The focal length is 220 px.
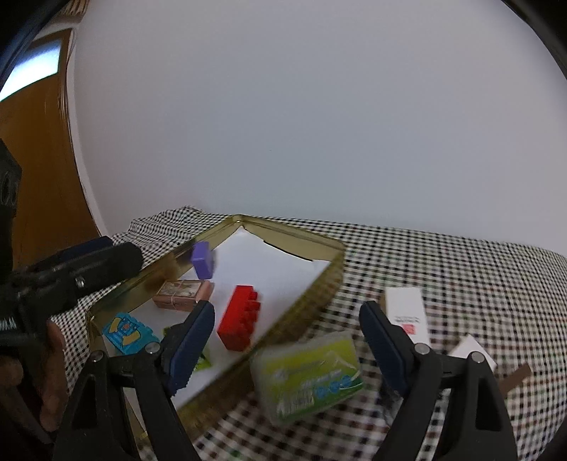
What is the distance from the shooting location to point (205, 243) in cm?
26.8

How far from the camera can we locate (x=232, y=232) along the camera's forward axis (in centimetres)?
32.0

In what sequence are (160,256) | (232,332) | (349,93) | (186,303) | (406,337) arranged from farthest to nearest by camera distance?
(160,256) → (349,93) → (186,303) → (232,332) → (406,337)

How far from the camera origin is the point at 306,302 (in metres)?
0.17

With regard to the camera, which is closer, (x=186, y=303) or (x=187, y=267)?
(x=186, y=303)

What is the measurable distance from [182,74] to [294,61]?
213 mm

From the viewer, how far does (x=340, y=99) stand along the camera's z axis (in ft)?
0.86

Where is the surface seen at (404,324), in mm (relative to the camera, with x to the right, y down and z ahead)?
(94, 62, 146)

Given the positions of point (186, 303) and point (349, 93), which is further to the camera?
point (349, 93)

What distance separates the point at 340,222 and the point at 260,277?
0.19m

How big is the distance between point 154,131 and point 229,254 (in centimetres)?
35.3

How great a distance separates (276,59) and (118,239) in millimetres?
506

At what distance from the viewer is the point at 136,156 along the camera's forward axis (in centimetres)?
43.3

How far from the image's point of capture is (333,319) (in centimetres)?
19.0

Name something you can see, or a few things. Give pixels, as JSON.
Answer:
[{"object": "green floss box", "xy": [306, 372]}]

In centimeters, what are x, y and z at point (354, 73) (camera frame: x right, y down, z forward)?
(10.0, -25.1, 23.3)

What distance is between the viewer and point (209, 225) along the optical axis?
41.8 cm

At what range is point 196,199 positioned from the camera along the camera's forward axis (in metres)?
0.43
